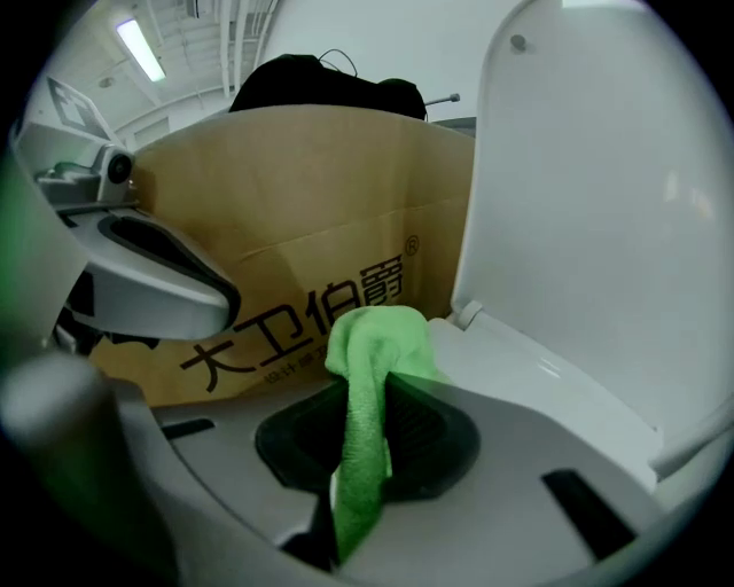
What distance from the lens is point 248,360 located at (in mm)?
187

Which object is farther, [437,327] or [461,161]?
[461,161]

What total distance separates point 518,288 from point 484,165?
12.5 centimetres

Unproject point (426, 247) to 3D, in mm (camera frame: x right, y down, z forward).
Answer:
(101, -75, 299)

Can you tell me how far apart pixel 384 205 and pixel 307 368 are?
0.267 metres

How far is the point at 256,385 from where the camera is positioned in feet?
0.674

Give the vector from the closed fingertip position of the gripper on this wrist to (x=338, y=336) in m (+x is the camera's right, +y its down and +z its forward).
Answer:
(-0.013, -0.022, 0.002)

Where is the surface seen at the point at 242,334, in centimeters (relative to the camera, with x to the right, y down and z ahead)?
(-14.9, 5.3, 17.2)

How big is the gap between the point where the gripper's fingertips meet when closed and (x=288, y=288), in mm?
129

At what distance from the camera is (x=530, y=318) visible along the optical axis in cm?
14.1

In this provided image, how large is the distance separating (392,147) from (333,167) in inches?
3.30

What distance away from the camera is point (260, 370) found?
20.3 cm

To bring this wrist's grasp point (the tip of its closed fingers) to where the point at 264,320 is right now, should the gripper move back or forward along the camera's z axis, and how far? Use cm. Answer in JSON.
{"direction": "forward", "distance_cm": 7.6}

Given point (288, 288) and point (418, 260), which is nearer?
point (288, 288)

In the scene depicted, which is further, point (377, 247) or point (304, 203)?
point (377, 247)

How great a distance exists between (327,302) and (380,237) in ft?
0.371

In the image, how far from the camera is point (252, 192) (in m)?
0.123

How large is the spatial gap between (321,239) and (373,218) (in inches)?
2.86

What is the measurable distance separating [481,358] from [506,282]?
0.083 meters

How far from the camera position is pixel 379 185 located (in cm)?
19.3

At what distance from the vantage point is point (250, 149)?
10.3 cm

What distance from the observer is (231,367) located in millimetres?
175

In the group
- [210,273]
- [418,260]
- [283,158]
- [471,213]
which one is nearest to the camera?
[210,273]

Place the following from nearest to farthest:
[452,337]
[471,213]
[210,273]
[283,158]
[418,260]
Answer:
[210,273], [283,158], [471,213], [452,337], [418,260]

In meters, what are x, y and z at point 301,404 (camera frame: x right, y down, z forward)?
(-0.030, 0.050, 0.063)

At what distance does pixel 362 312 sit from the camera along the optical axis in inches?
4.66

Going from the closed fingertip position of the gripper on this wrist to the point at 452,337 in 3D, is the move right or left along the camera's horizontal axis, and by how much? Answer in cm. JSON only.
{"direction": "right", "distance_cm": 9.8}
